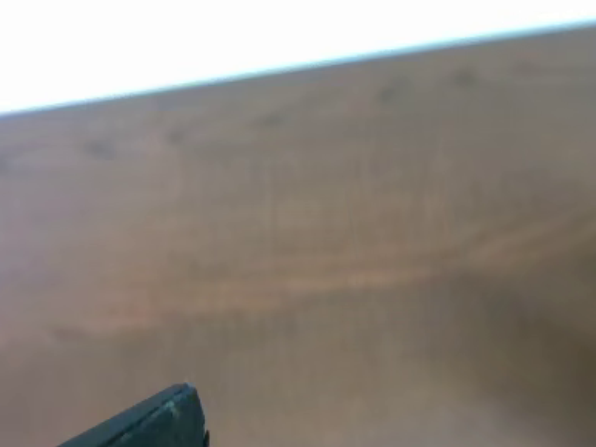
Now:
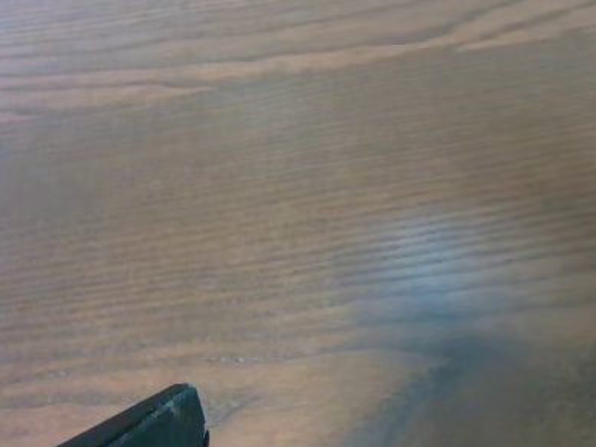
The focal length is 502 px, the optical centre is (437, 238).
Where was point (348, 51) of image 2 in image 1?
[395, 270]
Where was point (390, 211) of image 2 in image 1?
[429, 406]
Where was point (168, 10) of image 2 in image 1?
[263, 229]
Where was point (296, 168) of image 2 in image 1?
[363, 369]
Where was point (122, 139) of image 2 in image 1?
[240, 341]
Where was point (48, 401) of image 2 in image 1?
out of view
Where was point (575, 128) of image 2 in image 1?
[553, 340]
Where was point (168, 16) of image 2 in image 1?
[264, 234]
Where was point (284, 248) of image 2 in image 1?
[359, 433]
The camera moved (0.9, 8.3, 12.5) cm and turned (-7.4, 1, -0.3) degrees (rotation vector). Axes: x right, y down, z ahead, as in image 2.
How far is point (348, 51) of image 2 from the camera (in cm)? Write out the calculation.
Match in image 1: (395, 270)
Lens distortion: small
Without the rotation = (395, 270) rotated by (7.4, -1, 0.3) degrees = (386, 205)
Parallax in y = 205 - 51 = 154 px
Pixels from centre = 205 - 238 = -33 px
Depth = (focal length * move down - pixels from centre * move ahead) / parallax = (502 * 8.3 - (-33) * 12.5) / 154 = (4166.6 - (-412.5)) / 154 = 4579.1 / 154 = 29.7 cm
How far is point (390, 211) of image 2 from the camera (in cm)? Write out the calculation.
Match in image 1: (429, 406)
Lens distortion: small
Without the rotation = (429, 406) rotated by (7.4, -1, 0.3) degrees = (420, 337)
Parallax in y = 337 - 211 = 126 px
Pixels from centre = 337 - 238 = 99 px
Depth = (focal length * move down - pixels from centre * move ahead) / parallax = (502 * 8.3 - 99 * 12.5) / 126 = (4166.6 - 1237.5) / 126 = 2929.1 / 126 = 23.2 cm
